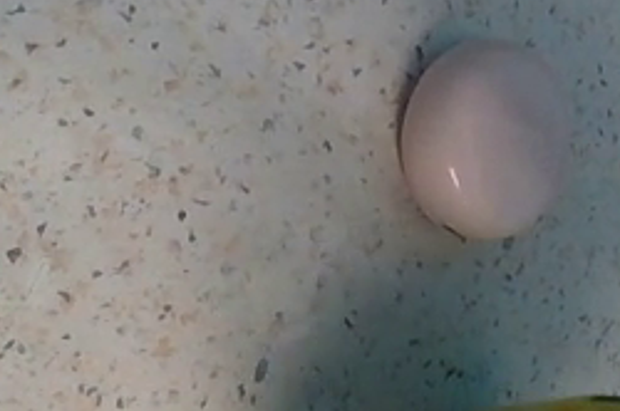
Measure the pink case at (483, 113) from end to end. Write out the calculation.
Physical size ≈ 4.8 cm
Edge pixels: (483, 38), (483, 238)
Size in pixels = 238 - 38 = 200 px
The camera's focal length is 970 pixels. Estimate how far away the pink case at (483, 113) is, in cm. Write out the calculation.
Depth = focal length × physical size / size in pixels = 970 × 4.8 / 200 = 23.3 cm
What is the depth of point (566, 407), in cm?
24.7
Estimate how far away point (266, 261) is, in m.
0.217
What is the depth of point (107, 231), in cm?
19.3
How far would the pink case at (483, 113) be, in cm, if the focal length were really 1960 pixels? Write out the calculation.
Depth = focal length × physical size / size in pixels = 1960 × 4.8 / 200 = 47.0 cm
